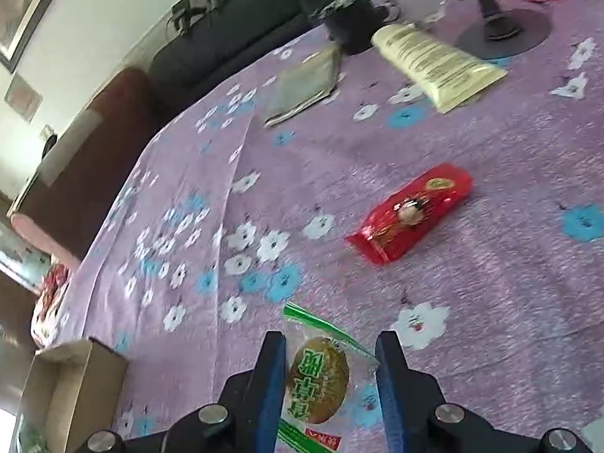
Query: Could a parallel gripper set to 5 cm close around the red candy packet? Return a boolean.
Result: true
Query: So which is further, the red candy packet or the cardboard box?
Result: cardboard box
Query: Estimate how far from the lens the small booklet is. In centimeters, please. No need to be exact.
Result: 37
Query: Check the length of the red candy packet. In centimeters, please. No need to be exact.
Result: 7
